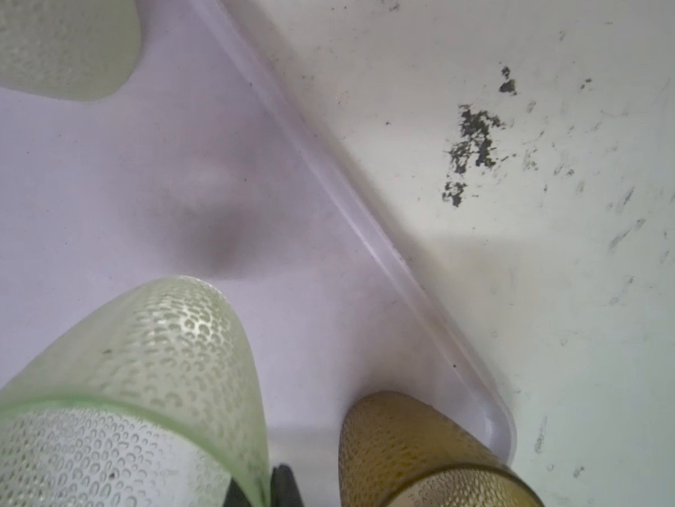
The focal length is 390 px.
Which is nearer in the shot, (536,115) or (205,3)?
(205,3)

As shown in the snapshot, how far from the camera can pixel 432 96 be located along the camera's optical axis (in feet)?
0.684

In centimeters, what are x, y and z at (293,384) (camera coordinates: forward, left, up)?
(20.6, 2.5, -6.6)

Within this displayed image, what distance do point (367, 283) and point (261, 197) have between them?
0.227ft

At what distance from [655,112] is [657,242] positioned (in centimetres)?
6.4

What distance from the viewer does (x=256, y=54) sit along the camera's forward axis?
182 mm

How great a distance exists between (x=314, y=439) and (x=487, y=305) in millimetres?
116

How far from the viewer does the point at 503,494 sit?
0.175m

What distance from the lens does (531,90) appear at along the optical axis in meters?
0.220

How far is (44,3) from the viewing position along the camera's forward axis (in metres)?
0.085

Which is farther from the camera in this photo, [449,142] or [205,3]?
[449,142]

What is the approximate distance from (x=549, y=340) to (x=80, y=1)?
26.0 cm

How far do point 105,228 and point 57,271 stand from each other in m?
0.032

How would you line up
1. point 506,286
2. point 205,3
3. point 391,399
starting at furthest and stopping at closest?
point 506,286 > point 391,399 > point 205,3

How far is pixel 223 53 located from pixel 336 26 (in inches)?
2.21

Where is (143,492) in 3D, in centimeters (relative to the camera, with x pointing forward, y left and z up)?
(10.8, 6.0, -6.9)

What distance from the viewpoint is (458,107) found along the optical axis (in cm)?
21.2

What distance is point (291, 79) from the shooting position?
7.49 inches

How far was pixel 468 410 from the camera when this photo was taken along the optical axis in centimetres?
23.4

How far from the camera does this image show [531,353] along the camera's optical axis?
0.240m

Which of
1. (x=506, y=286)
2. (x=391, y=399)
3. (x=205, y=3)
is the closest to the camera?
(x=205, y=3)

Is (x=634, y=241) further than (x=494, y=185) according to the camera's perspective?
Yes

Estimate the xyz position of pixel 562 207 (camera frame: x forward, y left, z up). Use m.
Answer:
(0.232, -0.115, 0.022)
